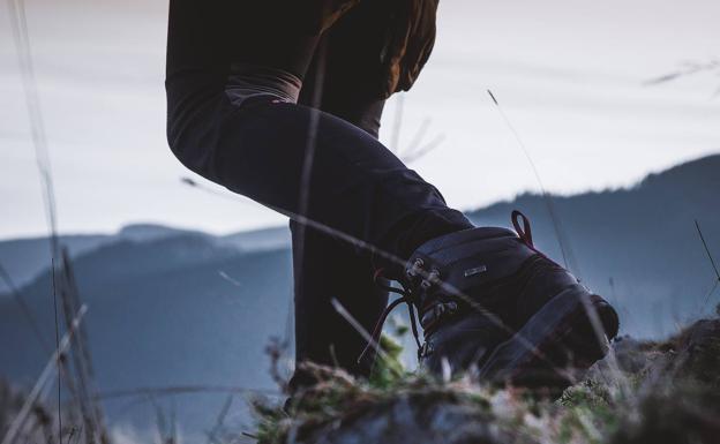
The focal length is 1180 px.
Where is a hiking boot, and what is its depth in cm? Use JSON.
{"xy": [505, 308], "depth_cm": 111.7}
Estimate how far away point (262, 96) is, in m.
1.205
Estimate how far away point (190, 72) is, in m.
1.234
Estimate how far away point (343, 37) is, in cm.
141.4
